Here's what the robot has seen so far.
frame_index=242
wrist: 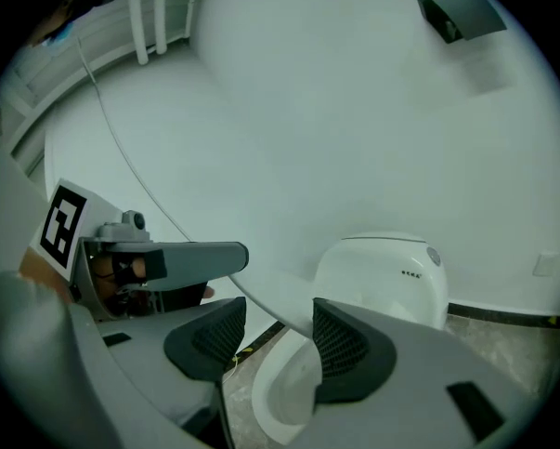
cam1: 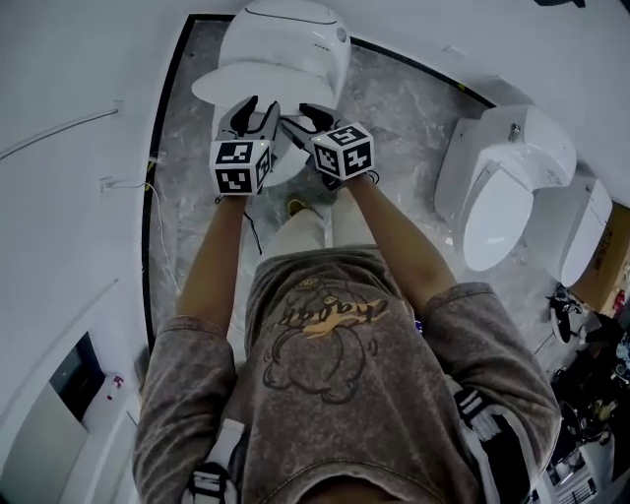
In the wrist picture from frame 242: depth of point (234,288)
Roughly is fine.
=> about 33in
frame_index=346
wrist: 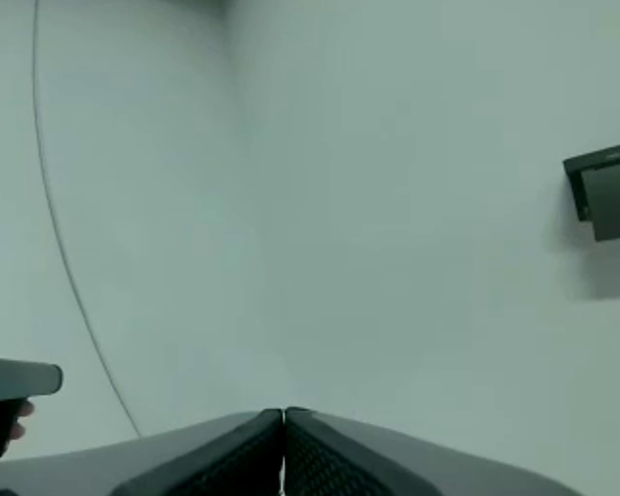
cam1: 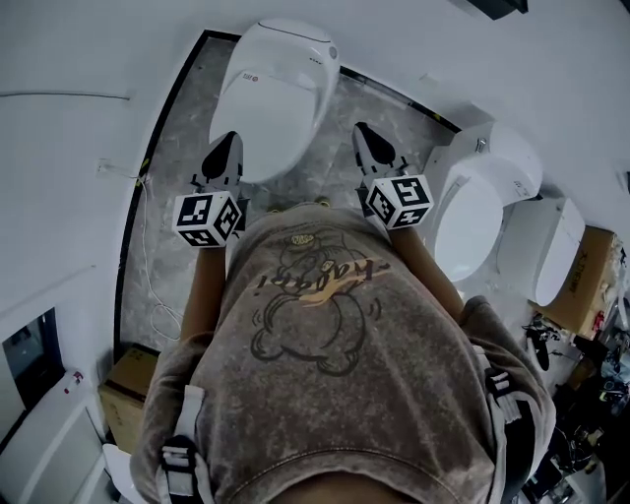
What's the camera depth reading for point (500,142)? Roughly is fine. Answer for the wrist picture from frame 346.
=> about 21in
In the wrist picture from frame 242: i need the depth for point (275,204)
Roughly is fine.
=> about 39in
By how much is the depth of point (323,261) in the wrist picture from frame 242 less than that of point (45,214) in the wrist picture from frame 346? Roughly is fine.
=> 10in
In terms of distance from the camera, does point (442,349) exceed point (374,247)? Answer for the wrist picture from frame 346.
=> no
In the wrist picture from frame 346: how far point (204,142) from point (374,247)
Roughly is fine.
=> about 33in
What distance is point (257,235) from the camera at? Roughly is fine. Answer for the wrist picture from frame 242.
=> about 36in
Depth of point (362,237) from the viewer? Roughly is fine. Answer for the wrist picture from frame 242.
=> about 14in
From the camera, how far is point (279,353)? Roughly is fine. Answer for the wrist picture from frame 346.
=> about 47in
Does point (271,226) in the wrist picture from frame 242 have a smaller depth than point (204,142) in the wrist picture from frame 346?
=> yes
